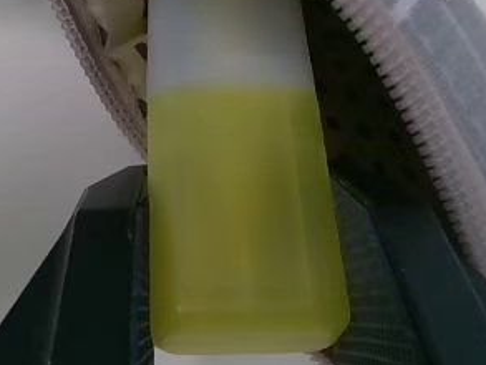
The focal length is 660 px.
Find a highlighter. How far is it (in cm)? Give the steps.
Position in the image: (231, 153)
Opposite edges: (149, 113), (319, 109)
Apparent span = sqrt((319 - 149)**2 + (113 - 109)**2) = 170 px
Actual span ~ 2.4 cm
Distance = focal length * actual span / apparent span = 660 * 2.4 / 170 = 9.3 cm
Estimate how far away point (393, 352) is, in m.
0.07
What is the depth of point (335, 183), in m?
0.09
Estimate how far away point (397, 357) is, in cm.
6.6
